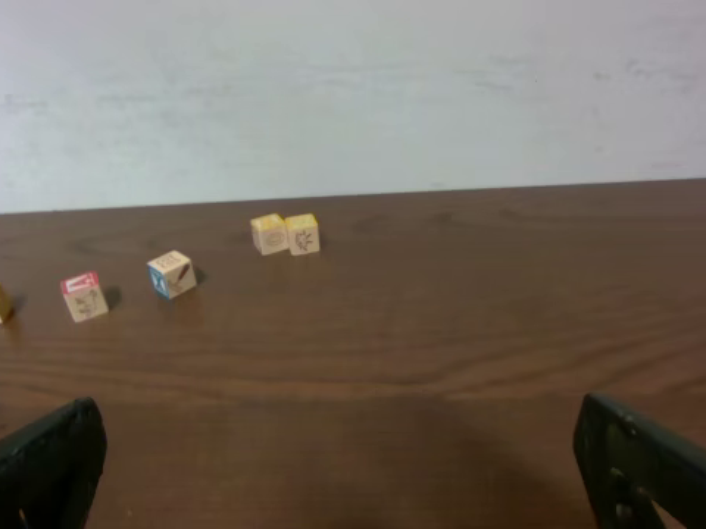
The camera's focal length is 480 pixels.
Which one is closer up, the surface at (175, 462) or the surface at (268, 118)?

the surface at (175, 462)

Which one is closer up, the surface at (309, 271) or the surface at (411, 177)?

the surface at (309, 271)

Which one is closer up, the surface at (677, 247) or the surface at (136, 106)?

the surface at (677, 247)

From this vantage point, how far off is the surface at (83, 476) in meters?

0.086 m

